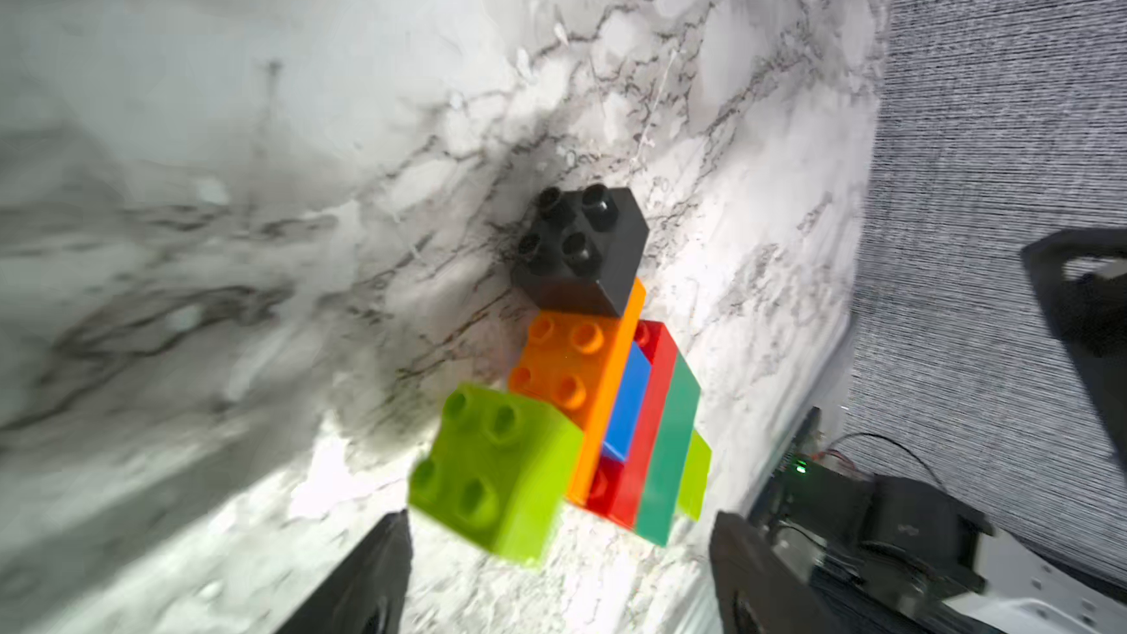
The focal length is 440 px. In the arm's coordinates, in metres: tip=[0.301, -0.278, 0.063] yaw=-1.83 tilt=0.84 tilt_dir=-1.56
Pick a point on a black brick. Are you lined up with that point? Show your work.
Black brick: at (581, 247)
Spot straight below the gripper: (430, 437)
Gap right in the picture ≈ 0.026 m
Gap up in the picture ≈ 0.053 m
Picture right, in the arm's axes = (cos(yaw), sin(yaw)) = (cos(-1.83), sin(-1.83)) = (-0.256, -0.967)
Picture up, in the arm's axes = (-sin(yaw), cos(yaw)) = (0.967, -0.256)
Move = gap right · picture right + gap up · picture up = 0.026 · (-0.256, -0.967) + 0.053 · (0.967, -0.256) = (0.045, -0.039) m
Target = tip + move = (0.301, -0.278) + (0.045, -0.039) = (0.346, -0.317) m
Distance to move = √(0.045² + (-0.039)²) = 0.060 m
Lined up (within 0.02 m)? 0.060 ≥ 0.02, so no
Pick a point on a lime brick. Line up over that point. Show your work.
Lime brick: at (498, 470)
Spot straight below the gripper: (430, 437)
Gap right in the picture ≈ -0.011 m (measured parallel to the ground, though from here the point appears right of the landing spot)
Gap up in the picture ≈ 0.019 m (measured parallel to the ground, though from here the point appears below the landing spot)
Picture right, in the arm's axes = (cos(yaw), sin(yaw)) = (cos(-1.83), sin(-1.83)) = (-0.256, -0.967)
Picture up, in the arm's axes = (-sin(yaw), cos(yaw)) = (0.967, -0.256)
Move = gap right · picture right + gap up · picture up = -0.011 · (-0.256, -0.967) + 0.019 · (0.967, -0.256) = (0.021, 0.006) m
Target = tip + move = (0.301, -0.278) + (0.021, 0.006) = (0.322, -0.272) m
Distance to move = √(0.021² + 0.006²) = 0.022 m
Lined up before the move (within 0.02 m)? 0.022 ≥ 0.02, so no
